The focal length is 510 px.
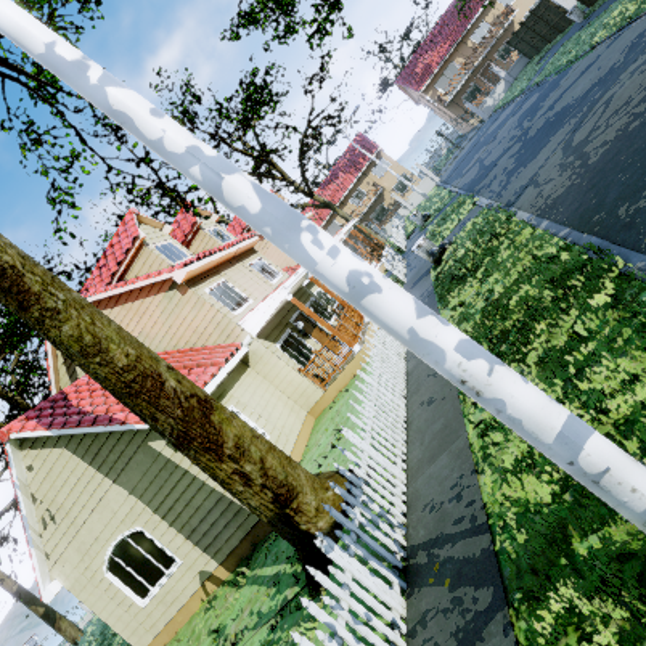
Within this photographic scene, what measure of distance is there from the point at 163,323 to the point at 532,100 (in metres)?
20.9

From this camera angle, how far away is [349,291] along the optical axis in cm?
300

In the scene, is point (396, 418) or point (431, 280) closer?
point (396, 418)

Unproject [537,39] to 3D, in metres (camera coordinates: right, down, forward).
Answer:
(15.48, -20.87, 37.77)

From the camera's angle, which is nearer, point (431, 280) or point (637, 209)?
point (637, 209)

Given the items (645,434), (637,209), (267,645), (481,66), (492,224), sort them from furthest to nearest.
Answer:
(481,66) > (492,224) > (267,645) > (637,209) > (645,434)

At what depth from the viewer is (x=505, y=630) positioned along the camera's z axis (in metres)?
4.25

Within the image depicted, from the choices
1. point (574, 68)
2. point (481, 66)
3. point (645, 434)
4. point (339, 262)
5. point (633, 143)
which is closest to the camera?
point (339, 262)

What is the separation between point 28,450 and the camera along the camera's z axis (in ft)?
42.0

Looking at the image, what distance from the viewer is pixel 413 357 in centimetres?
1193

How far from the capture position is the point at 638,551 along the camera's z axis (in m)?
3.70

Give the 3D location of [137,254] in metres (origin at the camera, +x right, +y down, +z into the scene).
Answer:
(-6.32, -2.34, 16.65)

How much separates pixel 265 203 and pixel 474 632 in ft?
12.6

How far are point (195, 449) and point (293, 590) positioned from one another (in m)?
2.66

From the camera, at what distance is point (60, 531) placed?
13338 mm

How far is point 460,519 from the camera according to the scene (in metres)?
5.80

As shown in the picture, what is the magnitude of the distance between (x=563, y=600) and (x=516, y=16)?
193 ft

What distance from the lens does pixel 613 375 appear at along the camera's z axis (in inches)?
207

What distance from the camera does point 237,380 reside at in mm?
15562

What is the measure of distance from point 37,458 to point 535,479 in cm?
1223

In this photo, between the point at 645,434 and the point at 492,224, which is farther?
the point at 492,224

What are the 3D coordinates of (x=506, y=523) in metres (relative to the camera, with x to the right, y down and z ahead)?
(1.67, 1.83, 5.19)

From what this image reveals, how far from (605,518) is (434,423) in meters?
4.09
